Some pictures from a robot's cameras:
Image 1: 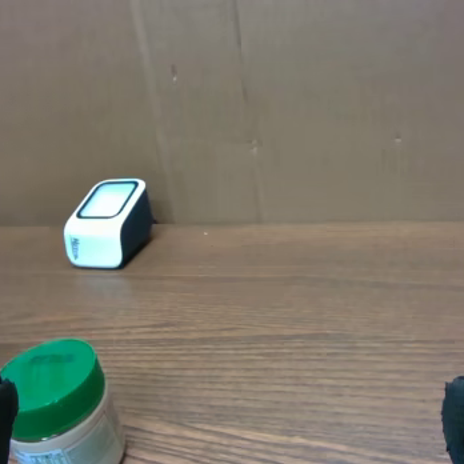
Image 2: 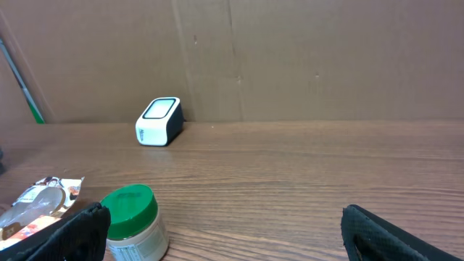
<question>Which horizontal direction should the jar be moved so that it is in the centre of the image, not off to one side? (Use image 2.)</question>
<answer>Right</answer>
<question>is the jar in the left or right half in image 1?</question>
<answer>Left</answer>
